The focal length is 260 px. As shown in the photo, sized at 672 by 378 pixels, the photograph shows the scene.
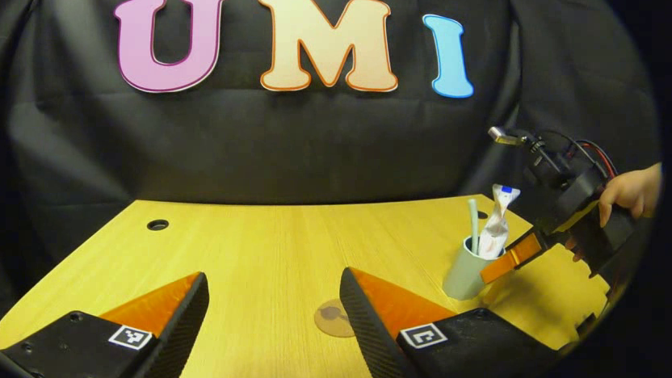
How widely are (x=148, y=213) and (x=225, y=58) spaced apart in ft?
1.53

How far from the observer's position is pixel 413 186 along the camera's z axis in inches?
30.09

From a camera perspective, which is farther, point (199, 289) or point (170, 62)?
point (170, 62)

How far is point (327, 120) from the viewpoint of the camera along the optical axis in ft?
1.94

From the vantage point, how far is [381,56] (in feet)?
1.80

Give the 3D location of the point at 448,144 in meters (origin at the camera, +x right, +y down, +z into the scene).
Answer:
(0.350, -0.140, 0.728)

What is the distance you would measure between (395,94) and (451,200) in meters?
0.43

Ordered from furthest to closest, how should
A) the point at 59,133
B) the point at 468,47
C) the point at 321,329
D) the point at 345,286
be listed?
the point at 468,47
the point at 59,133
the point at 321,329
the point at 345,286

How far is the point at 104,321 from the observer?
2.16 inches

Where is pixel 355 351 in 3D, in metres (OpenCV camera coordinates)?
(0.040, 0.238, 0.272)

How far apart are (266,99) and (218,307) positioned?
18.82 inches

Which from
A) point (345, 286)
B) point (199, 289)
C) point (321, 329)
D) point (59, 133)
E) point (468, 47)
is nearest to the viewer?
point (199, 289)

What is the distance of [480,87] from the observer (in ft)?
2.22

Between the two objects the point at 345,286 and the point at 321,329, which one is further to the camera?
the point at 321,329

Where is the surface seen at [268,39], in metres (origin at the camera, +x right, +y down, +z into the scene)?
(-0.131, -0.370, 0.461)

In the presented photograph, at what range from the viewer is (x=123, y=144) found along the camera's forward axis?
46.7cm

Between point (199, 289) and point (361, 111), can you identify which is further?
point (361, 111)

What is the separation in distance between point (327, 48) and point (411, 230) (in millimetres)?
517

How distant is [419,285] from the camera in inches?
15.88

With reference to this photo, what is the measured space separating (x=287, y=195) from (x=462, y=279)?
1.560ft

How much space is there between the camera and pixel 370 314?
102 mm

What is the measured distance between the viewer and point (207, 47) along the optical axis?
1.394 feet

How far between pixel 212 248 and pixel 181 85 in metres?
0.41
